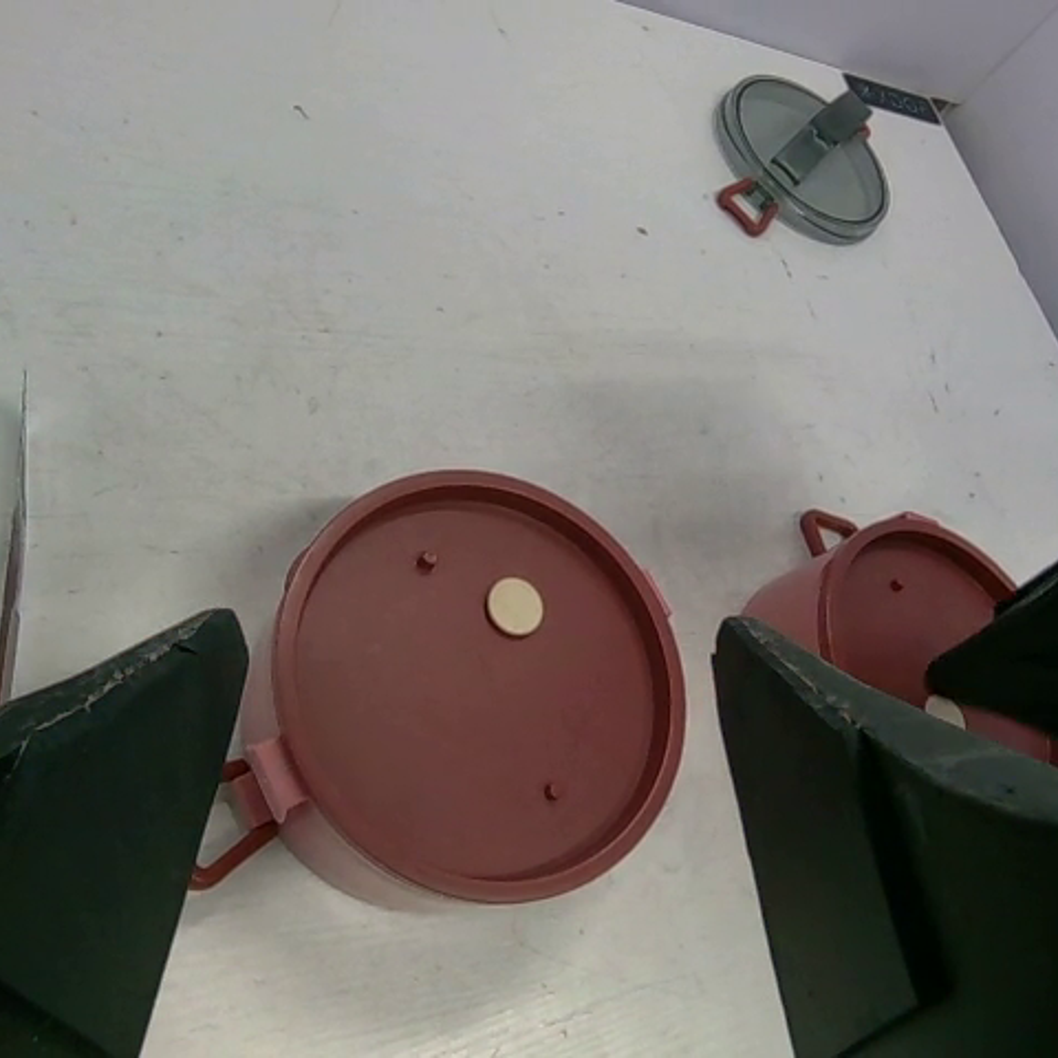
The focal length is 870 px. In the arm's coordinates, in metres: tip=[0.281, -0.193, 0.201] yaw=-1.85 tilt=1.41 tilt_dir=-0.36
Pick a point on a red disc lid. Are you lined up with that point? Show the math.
Red disc lid: pixel (481, 684)
Where the gripper would land, going straight down: (305, 782)
Offset right in the picture ~ 0.055 m
Offset up in the picture ~ 0.039 m
Picture right, in the arm's axes = (cos(yaw), sin(yaw)) = (cos(-1.85), sin(-1.85)) = (-0.276, -0.961)
Picture up, in the arm's axes = (-sin(yaw), cos(yaw)) = (0.961, -0.276)
Move = offset right * picture right + offset up * picture up = 0.055 * (-0.276, -0.961) + 0.039 * (0.961, -0.276) = (0.022, -0.064) m
Target = tip + move = (0.281, -0.193) + (0.022, -0.064) = (0.303, -0.257) m
Distance to move = sqrt(0.022**2 + (-0.064)**2) = 0.068 m
Lined up (within 0.02 m)? 0.068 >= 0.02, so no
